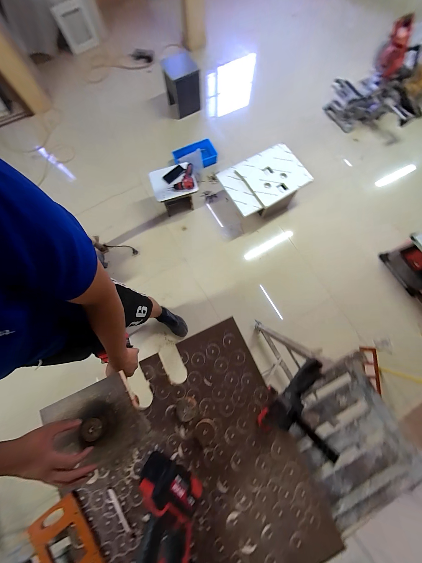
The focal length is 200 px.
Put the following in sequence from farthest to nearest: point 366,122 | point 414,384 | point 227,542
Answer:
point 366,122 → point 414,384 → point 227,542

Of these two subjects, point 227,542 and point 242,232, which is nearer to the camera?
point 227,542

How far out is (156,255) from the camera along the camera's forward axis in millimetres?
1589

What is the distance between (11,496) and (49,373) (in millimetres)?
816

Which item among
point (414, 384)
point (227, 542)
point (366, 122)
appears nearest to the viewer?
point (227, 542)

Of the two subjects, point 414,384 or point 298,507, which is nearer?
point 298,507

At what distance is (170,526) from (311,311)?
4.947 ft

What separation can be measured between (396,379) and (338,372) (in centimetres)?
141.8

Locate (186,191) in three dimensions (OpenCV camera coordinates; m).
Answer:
(-0.173, -0.627, 1.385)

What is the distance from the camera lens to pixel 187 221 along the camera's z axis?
1.630 metres

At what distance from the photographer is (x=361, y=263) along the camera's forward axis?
154.3 cm

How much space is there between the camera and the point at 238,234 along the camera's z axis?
1586mm

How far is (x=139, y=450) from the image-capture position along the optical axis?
1.563ft

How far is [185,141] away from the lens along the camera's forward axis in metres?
2.272

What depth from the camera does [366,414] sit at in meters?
0.498

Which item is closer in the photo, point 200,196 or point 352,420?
point 352,420

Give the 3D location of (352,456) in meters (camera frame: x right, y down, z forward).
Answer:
(0.338, 0.420, 0.475)

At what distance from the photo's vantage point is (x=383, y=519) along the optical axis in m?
1.054

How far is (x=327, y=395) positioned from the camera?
0.513 meters

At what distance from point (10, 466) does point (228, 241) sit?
1.481 metres

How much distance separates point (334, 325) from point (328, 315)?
79 millimetres

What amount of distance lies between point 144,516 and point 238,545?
21.4cm

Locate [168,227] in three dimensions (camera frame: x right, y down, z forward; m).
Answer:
(-0.348, -0.445, 1.618)
